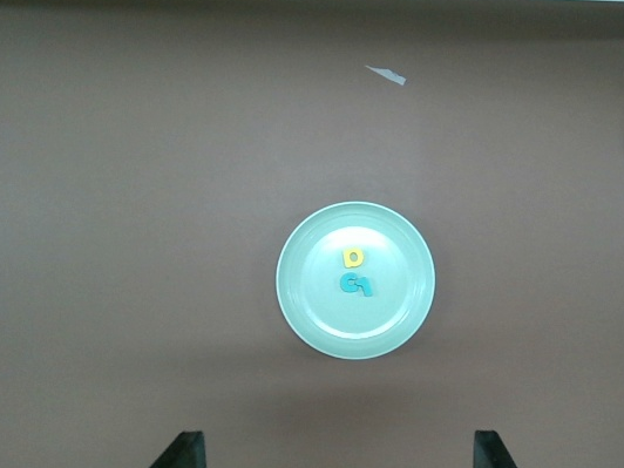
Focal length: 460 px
How far forward along the gripper's pointing direction does the plate at (354, 264) sit relative to the gripper's fingertips? -> 425 mm
Looking at the wrist camera feed, what's the up/down separation between the plate at (354, 264) and the gripper's pointing line? -> Up 31 mm
